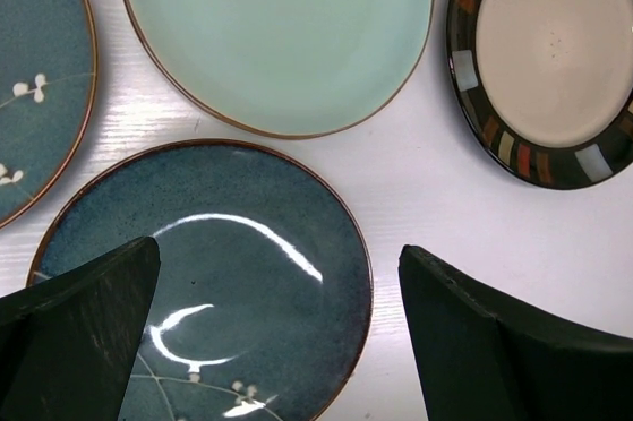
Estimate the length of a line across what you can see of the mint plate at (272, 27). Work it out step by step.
Actual span ≈ 18.3 cm
Opposite edges: (137, 32), (427, 32)
Apparent span = 427 - 137 = 290 px
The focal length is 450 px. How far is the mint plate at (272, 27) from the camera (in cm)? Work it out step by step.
Depth = focal length · actual span / apparent span = 450 · 18.3 / 290 = 28.4 cm
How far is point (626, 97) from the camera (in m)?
0.359
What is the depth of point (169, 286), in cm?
28.1
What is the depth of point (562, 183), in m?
0.337
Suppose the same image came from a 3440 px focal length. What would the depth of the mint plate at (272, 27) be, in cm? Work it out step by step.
Depth = focal length · actual span / apparent span = 3440 · 18.3 / 290 = 217.1 cm
